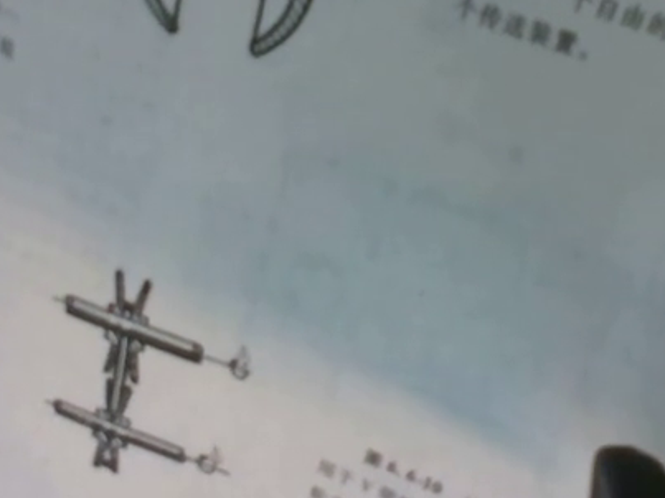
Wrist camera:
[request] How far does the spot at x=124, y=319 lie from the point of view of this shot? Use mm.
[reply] The spot at x=124, y=319 sits about 158 millimetres away.
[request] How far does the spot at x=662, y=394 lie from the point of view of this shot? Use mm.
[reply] The spot at x=662, y=394 sits about 127 millimetres away.
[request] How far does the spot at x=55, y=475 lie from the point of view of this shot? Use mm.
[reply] The spot at x=55, y=475 sits about 174 millimetres away.
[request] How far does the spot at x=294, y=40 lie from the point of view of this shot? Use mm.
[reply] The spot at x=294, y=40 sits about 134 millimetres away.
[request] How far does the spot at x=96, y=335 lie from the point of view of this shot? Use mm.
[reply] The spot at x=96, y=335 sits about 161 millimetres away.
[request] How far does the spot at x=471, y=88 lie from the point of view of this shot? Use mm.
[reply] The spot at x=471, y=88 sits about 127 millimetres away.
